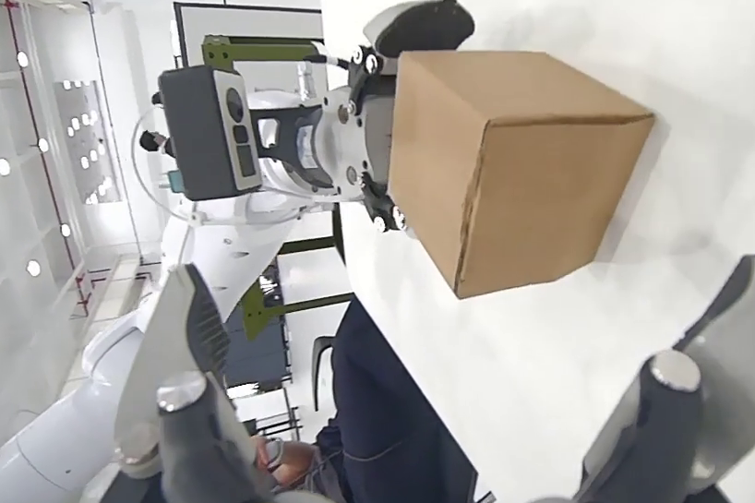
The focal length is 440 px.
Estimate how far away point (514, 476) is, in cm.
34.7
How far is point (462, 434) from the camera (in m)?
0.426
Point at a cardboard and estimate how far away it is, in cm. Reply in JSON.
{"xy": [513, 153], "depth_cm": 16.0}
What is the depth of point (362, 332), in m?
0.748
